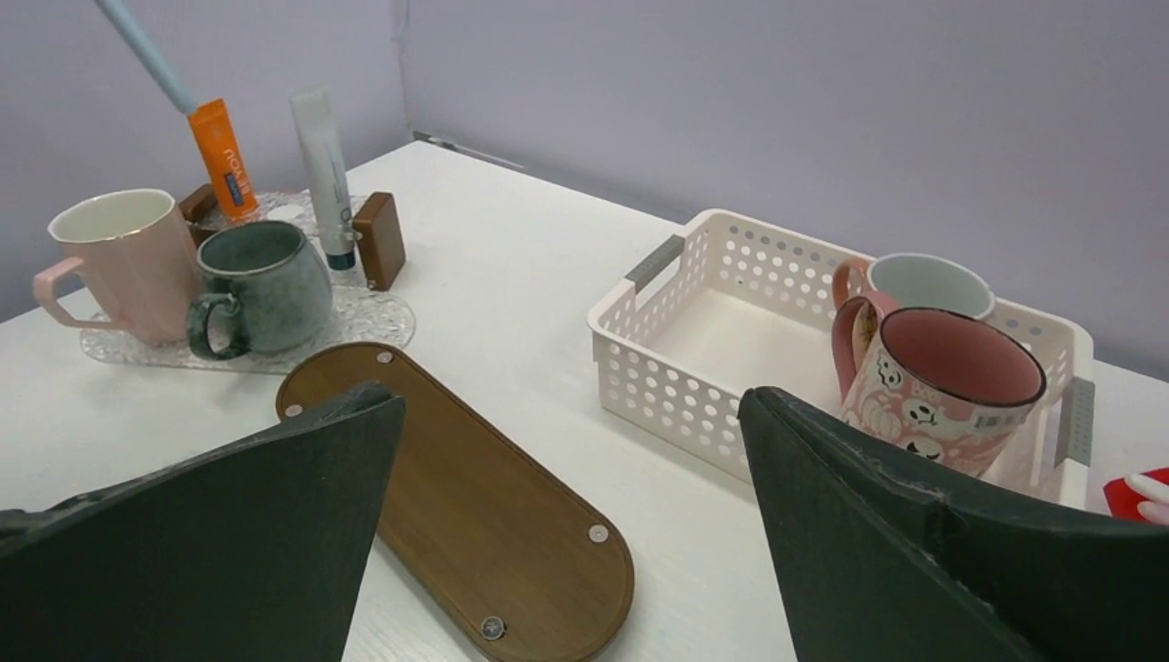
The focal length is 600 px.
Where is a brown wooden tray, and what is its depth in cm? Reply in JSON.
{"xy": [513, 552], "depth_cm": 33.9}
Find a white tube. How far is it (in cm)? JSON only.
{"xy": [314, 120], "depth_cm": 49.2}
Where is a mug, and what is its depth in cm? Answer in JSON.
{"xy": [265, 275], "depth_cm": 44.4}
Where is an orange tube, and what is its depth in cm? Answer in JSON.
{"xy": [217, 131], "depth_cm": 51.8}
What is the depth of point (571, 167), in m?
0.771
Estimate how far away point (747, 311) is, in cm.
54.9
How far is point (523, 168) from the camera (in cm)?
81.7
